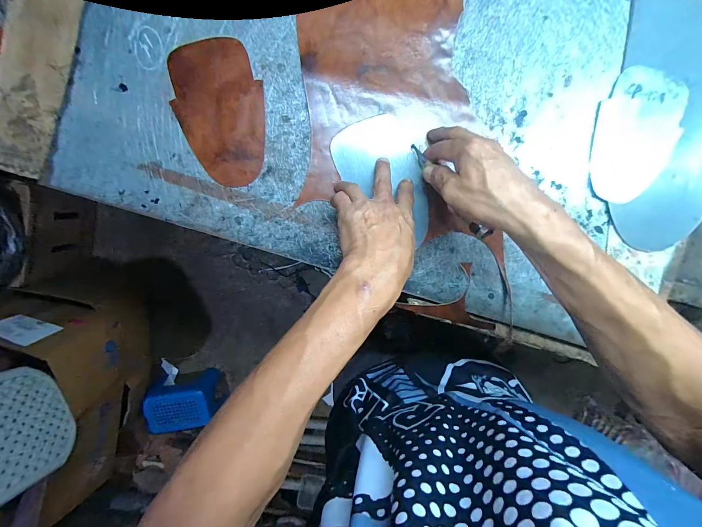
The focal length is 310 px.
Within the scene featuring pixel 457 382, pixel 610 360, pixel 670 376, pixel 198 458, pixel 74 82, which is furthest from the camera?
pixel 457 382

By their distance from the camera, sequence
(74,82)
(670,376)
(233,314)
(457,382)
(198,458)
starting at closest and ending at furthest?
(198,458)
(670,376)
(74,82)
(457,382)
(233,314)

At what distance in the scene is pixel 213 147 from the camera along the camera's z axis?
37.9 cm

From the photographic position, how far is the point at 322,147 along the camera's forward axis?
38.3 centimetres

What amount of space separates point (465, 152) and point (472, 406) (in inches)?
10.56

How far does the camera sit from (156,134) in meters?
0.376

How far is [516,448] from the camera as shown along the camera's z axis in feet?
0.809

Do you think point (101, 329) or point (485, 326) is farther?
point (101, 329)

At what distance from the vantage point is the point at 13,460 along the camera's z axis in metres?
0.683

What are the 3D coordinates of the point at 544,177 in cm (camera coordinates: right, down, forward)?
(24.3, -10.8, 39.5)

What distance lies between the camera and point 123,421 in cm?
116.8

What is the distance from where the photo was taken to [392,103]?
378 mm

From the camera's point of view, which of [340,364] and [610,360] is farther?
[610,360]

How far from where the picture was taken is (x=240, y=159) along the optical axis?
0.382m

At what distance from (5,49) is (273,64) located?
0.306m

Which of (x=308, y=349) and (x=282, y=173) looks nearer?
(x=308, y=349)

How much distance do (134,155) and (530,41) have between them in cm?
49.1

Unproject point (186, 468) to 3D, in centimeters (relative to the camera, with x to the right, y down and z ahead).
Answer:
(-10.9, 13.6, 20.8)

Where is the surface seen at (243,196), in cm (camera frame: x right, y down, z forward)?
(-13.2, -8.2, 38.7)

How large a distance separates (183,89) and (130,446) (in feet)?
4.590

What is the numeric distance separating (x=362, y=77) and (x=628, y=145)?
1.103 feet

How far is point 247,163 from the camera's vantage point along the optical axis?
38.3 cm

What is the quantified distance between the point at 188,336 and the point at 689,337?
1.593m
